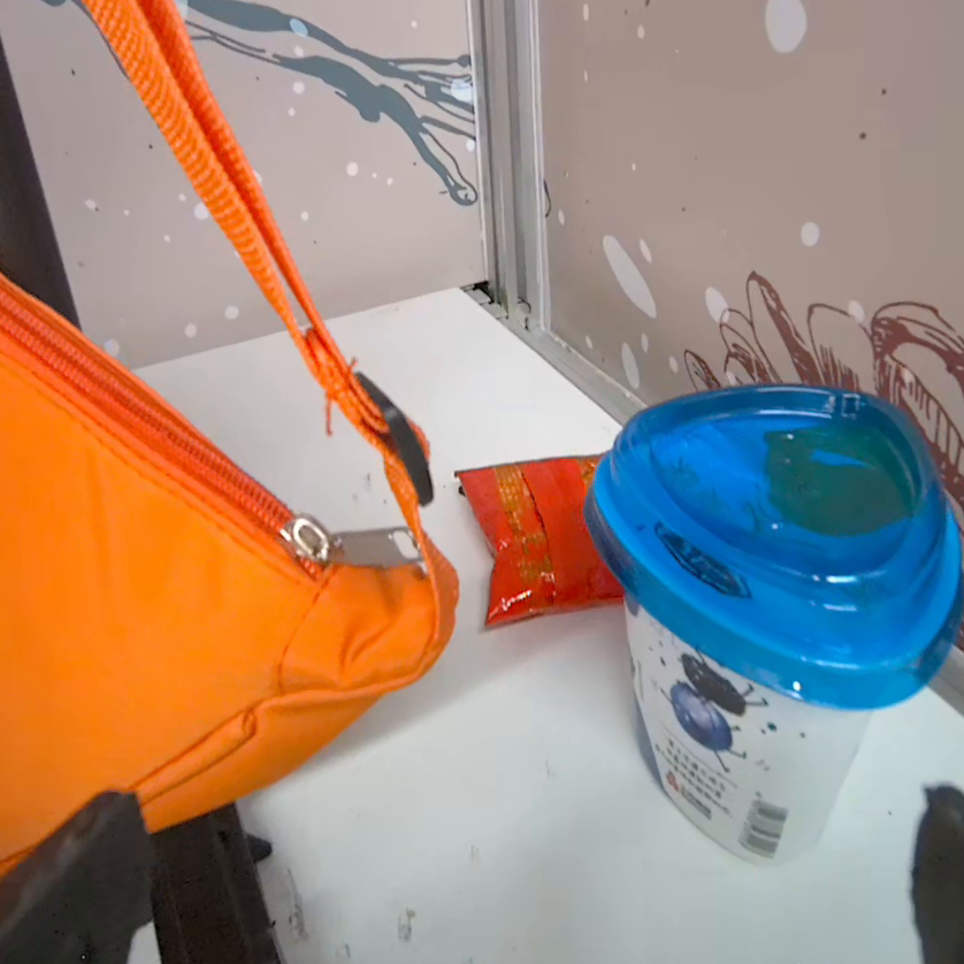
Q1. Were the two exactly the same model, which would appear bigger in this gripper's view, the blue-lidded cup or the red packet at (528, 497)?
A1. the blue-lidded cup

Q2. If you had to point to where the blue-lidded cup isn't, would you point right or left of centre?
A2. left

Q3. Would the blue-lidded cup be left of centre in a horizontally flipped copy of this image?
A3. yes

